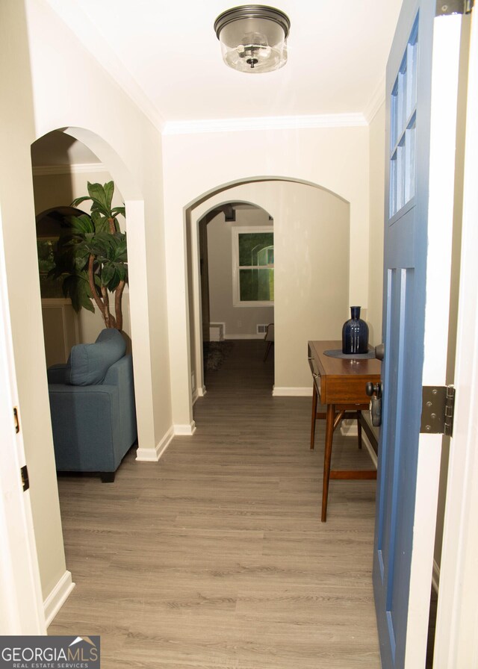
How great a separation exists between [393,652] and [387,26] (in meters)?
2.77

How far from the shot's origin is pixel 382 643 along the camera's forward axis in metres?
1.66

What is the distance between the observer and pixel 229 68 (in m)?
2.77

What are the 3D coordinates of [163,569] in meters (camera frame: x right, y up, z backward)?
(-0.38, -1.19, -2.29)

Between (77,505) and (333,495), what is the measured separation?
1.68m

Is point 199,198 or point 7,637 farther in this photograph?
point 199,198

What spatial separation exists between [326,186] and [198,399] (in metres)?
2.81

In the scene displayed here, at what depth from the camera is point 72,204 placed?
182 inches

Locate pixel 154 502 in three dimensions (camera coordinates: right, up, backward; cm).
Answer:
(-55, -110, -296)

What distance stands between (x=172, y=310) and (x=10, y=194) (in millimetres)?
2365

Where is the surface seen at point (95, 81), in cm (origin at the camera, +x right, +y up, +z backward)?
(-79, 140, -251)

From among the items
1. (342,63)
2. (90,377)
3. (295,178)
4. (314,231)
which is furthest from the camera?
(314,231)

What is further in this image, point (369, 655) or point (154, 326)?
point (154, 326)

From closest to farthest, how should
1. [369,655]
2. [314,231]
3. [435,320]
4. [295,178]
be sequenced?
1. [435,320]
2. [369,655]
3. [295,178]
4. [314,231]

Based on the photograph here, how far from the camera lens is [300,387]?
5301 millimetres

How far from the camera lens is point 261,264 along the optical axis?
9680 millimetres

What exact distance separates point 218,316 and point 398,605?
341 inches

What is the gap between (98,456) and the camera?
126 inches

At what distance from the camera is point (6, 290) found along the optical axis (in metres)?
1.07

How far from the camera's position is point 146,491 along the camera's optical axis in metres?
3.11

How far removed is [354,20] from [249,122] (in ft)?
4.95

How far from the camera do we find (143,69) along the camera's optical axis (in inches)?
109

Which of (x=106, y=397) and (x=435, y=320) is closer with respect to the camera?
(x=435, y=320)
